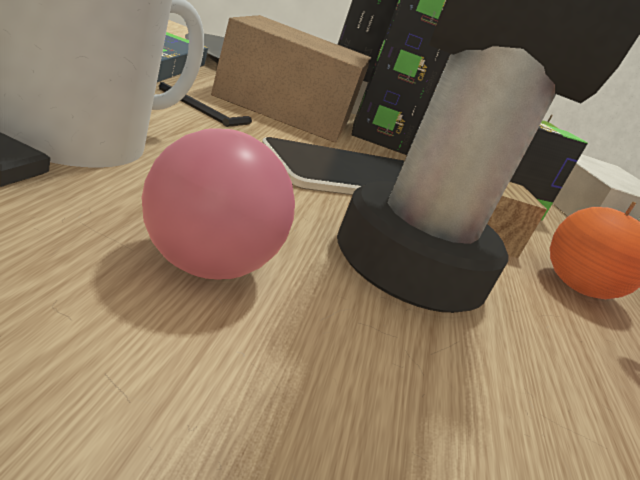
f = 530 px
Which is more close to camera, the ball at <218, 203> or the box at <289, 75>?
the ball

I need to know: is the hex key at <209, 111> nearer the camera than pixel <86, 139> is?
no

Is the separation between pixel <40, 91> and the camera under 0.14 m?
no

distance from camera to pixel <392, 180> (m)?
~0.432 m

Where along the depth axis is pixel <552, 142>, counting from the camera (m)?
~0.456 m

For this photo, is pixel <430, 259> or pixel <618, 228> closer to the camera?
pixel <430, 259>

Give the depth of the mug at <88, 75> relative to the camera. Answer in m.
~0.271 m

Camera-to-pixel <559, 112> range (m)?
~4.078 m

